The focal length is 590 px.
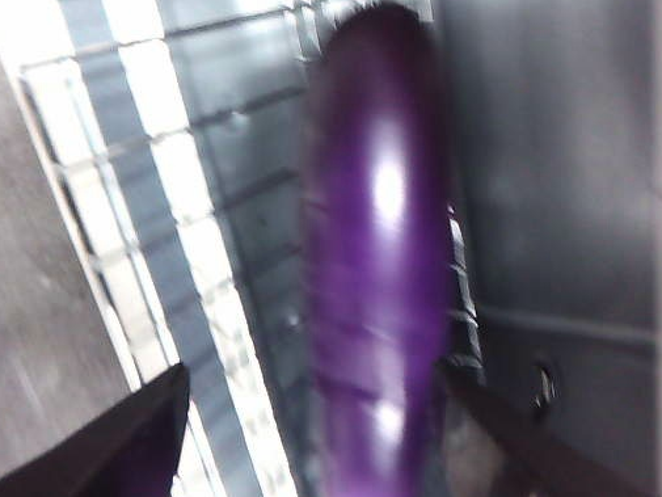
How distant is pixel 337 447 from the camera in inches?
6.64

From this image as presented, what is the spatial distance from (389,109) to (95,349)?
147 millimetres

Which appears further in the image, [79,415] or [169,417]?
[79,415]

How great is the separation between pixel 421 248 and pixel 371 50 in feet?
0.169

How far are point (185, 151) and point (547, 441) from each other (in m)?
0.158

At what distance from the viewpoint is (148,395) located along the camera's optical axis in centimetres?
10.3

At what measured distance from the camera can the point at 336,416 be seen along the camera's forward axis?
0.167 meters

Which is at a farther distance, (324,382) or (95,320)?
(95,320)

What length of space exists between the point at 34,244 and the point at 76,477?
5.66 inches

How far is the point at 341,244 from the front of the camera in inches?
5.99

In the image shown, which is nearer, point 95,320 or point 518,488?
point 518,488

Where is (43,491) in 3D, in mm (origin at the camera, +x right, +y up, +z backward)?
(-36, -31, -74)

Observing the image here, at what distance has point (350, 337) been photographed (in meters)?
0.158

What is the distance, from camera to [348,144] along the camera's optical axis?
147 mm

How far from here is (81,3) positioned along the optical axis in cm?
17.5

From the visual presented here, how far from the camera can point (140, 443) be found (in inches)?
3.66

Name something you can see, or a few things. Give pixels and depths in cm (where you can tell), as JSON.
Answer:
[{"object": "rack", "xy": [182, 188]}, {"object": "eggplant", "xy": [378, 294], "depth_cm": 15.2}]

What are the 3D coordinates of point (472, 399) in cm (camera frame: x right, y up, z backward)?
(2.4, -2.6, -10.2)
